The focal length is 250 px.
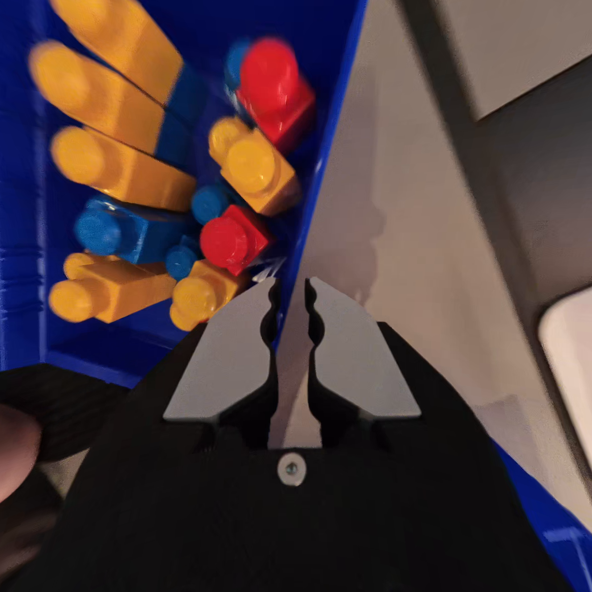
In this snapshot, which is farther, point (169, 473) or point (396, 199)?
point (396, 199)

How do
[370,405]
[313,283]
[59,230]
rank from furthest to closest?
[59,230], [313,283], [370,405]

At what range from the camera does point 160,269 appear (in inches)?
8.17

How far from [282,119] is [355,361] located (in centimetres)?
12.9

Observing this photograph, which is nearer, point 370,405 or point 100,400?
point 370,405

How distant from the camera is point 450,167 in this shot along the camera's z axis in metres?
0.20

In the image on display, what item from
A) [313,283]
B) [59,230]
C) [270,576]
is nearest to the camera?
[270,576]

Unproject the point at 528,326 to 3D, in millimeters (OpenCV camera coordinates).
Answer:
(206, 27, 221)

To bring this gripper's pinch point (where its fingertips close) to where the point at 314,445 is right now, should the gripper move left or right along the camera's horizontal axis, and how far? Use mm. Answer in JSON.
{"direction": "right", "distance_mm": 22}

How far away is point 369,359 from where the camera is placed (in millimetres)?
80

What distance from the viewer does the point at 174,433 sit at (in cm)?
6.0

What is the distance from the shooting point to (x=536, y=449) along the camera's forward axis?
246mm

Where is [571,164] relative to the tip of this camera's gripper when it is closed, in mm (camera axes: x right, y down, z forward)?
(209, -93, 42)

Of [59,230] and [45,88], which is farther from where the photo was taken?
[59,230]

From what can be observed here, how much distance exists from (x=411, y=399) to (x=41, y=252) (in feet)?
0.90

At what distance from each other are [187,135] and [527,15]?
25.4 cm

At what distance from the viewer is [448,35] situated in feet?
0.58

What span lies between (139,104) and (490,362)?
0.34 meters

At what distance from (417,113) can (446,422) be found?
8.73 inches

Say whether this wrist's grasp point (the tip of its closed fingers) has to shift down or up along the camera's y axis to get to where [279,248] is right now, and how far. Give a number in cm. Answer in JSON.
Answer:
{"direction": "up", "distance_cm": 3.3}

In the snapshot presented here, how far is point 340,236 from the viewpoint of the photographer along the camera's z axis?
21.9 cm

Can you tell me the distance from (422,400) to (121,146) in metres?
0.19

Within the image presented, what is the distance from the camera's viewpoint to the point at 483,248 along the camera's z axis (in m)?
0.21

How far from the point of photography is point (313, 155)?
18.8cm

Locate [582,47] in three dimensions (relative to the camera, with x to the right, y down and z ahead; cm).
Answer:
(19.6, -17.0, 17.0)

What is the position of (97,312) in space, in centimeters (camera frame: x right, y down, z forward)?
(-13.1, 1.1, 16.4)

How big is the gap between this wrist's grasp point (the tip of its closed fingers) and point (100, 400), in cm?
27.1
